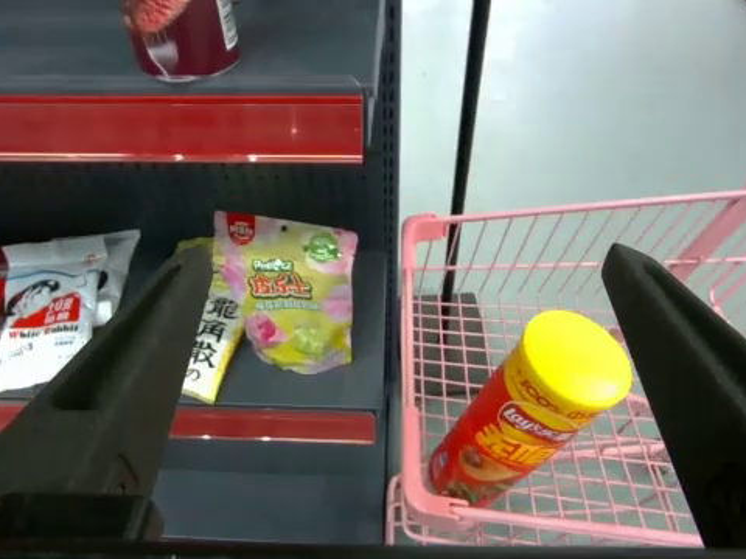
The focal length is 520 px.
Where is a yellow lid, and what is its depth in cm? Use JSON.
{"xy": [578, 362], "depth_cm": 30.6}
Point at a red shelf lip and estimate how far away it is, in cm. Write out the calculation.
Position in the image: (168, 129)
Edge pixels: (117, 97), (117, 160)
Apparent span = 160 - 97 = 63 px
True span ~ 4.0 cm
Distance = focal length * true span / apparent span = 520 * 4.0 / 63 = 33.0 cm
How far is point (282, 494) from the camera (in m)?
0.935
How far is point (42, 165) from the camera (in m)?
0.725
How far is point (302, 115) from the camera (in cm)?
31.4
